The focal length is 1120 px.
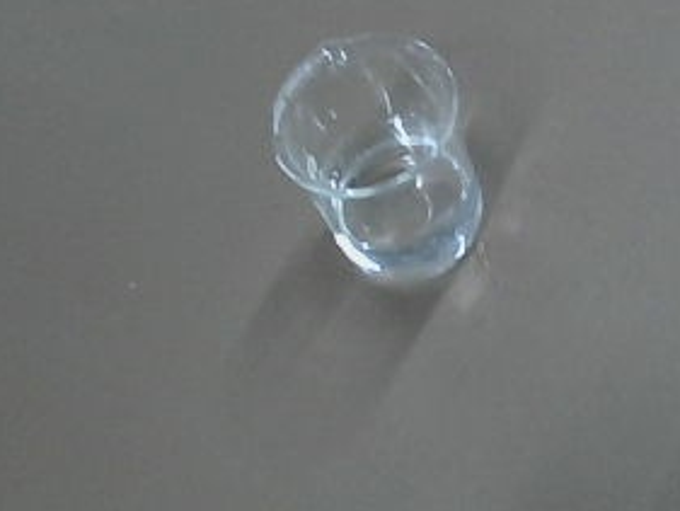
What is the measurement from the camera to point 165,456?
0.331 metres

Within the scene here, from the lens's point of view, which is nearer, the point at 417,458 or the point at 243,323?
the point at 417,458

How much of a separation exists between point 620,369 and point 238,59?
170 millimetres

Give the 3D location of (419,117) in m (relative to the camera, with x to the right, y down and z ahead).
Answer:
(0.025, -0.044, 0.353)

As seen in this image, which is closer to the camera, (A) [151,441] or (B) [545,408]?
(B) [545,408]

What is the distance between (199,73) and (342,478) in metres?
0.152

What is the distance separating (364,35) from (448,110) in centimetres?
4.5

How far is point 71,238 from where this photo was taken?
0.373 m

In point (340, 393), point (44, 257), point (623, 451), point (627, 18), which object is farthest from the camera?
point (44, 257)

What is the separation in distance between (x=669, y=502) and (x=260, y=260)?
0.467ft

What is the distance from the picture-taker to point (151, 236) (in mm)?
364

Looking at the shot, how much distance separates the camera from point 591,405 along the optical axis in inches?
11.84

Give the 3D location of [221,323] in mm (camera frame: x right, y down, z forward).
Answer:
(-35, 21, 344)

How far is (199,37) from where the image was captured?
0.394 metres

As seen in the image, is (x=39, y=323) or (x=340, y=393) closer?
(x=340, y=393)

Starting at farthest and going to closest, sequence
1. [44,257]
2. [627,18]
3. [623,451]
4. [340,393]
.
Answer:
1. [44,257]
2. [627,18]
3. [340,393]
4. [623,451]

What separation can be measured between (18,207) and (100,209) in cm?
3.0

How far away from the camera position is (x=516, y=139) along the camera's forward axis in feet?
1.124

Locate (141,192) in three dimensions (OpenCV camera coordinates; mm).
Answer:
(-64, -20, 373)

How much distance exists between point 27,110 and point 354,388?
0.532 ft

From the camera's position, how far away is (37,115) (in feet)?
1.308

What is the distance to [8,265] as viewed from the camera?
37.5 centimetres

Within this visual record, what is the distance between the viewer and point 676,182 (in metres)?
0.321
